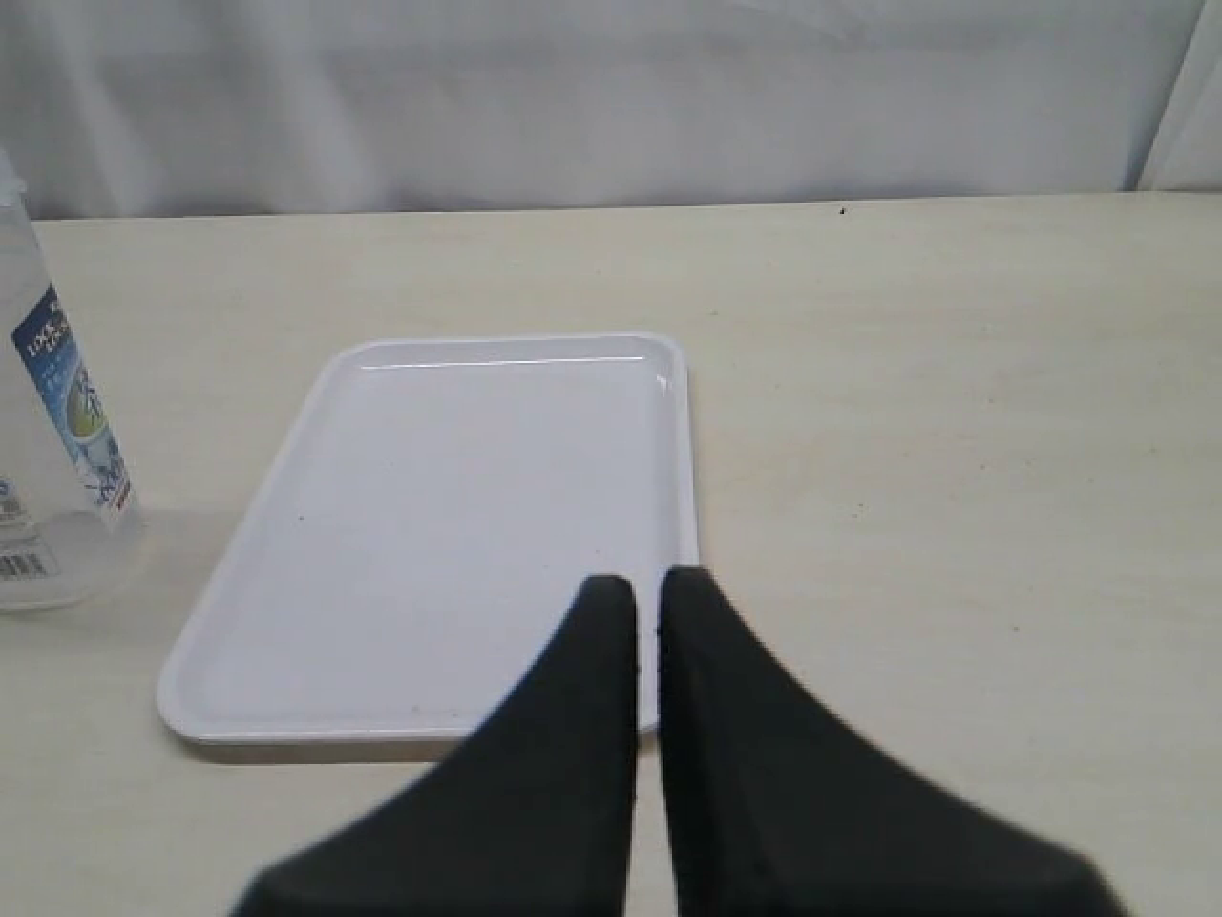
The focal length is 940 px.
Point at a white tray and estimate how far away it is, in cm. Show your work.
Position in the image: (451, 482)
Endpoints: (229, 545), (695, 532)
Span in pixels = sqrt((695 - 229)**2 + (545 - 532)**2) = 466 px
Actual span ~ 19.5 cm
Distance from the camera = focal length * actual span / span in pixels = 940 * 19.5 / 466 = 39.3 cm
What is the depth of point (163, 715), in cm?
32.6
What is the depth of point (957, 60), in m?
0.633
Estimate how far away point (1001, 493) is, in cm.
41.5
